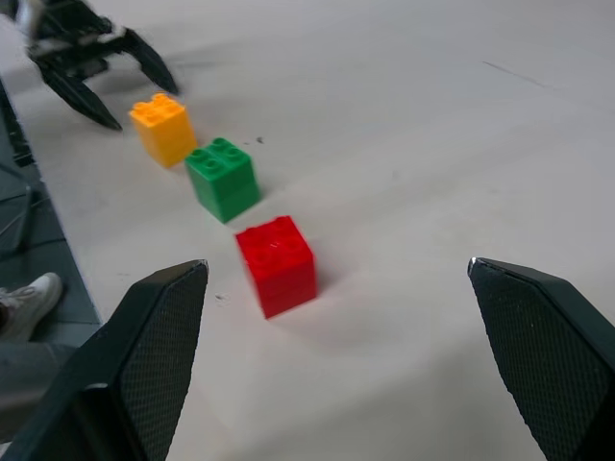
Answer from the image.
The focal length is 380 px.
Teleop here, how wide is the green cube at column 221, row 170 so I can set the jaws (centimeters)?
4.0 centimeters.
